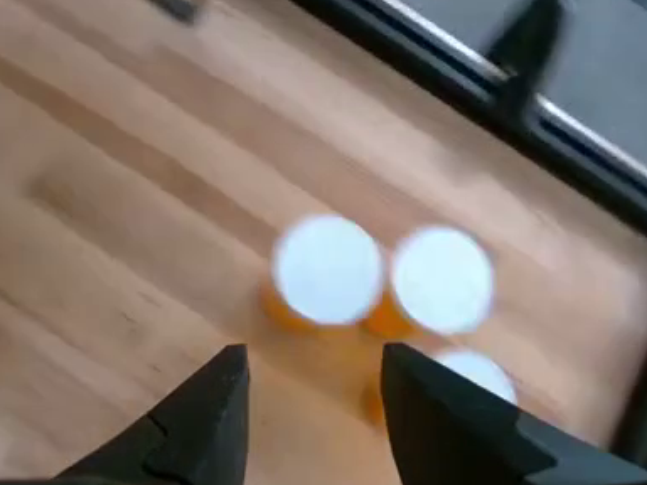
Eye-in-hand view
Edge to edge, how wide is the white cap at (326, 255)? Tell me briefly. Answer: Probably around 0.046 m.
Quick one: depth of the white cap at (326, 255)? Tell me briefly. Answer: Around 0.224 m.
